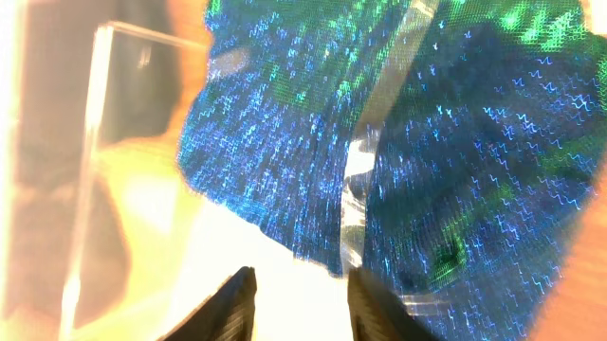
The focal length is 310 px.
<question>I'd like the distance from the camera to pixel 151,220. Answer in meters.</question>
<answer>roughly 0.274 m</answer>
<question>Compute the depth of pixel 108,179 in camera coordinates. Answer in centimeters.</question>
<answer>roughly 28.6 cm</answer>
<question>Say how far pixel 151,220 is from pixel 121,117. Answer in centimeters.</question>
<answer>roughly 9.5 cm</answer>
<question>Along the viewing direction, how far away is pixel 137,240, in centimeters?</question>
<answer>roughly 28.2 cm</answer>
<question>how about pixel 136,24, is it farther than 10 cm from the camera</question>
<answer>yep</answer>
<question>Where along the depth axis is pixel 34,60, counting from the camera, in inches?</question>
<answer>roughly 11.9 in</answer>
